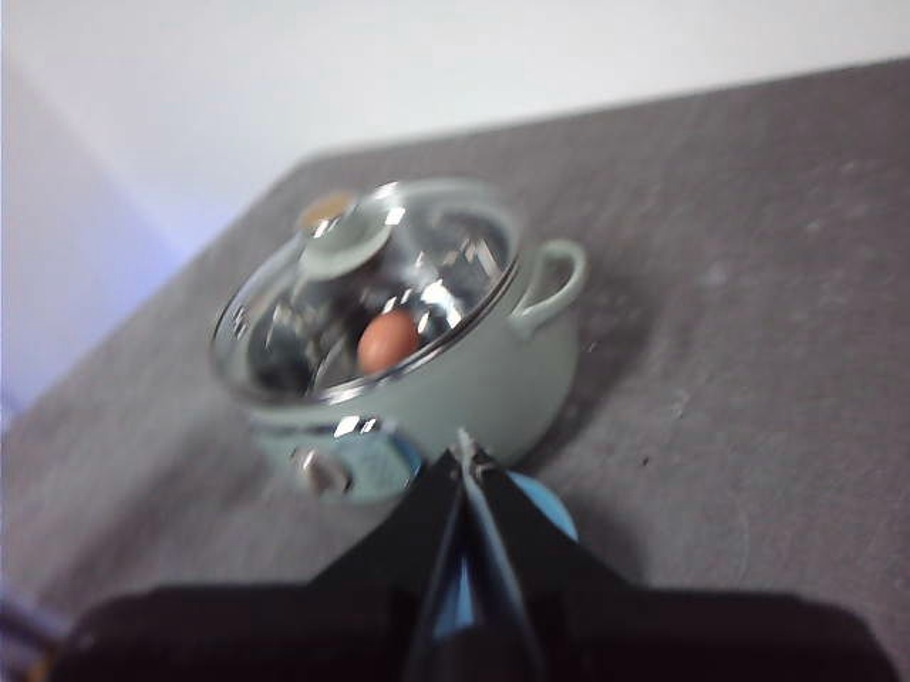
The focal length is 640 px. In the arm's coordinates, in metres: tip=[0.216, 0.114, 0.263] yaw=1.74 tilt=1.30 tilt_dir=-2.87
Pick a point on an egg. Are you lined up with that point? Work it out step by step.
Egg: at (387, 343)
Where the gripper would land if lowered vertically: below the picture
Offset right in the picture ≈ -0.116 m
Offset up in the picture ≈ 0.282 m
Picture right, in the arm's axes = (cos(yaw), sin(yaw)) = (cos(1.74), sin(1.74)) = (-0.168, 0.986)
Picture up, in the arm's axes = (-sin(yaw), cos(yaw)) = (-0.986, -0.168)
Move = offset right × picture right + offset up × picture up = -0.116 × (-0.168, 0.986) + 0.282 × (-0.986, -0.168) = (-0.259, -0.162) m
Target = tip + move = (0.216, 0.114) + (-0.259, -0.162) = (-0.043, -0.048) m
Distance to move = √((-0.259)² + (-0.162)²) = 0.305 m
Lined up (within 0.02 m)? 0.305 ≥ 0.02, so no
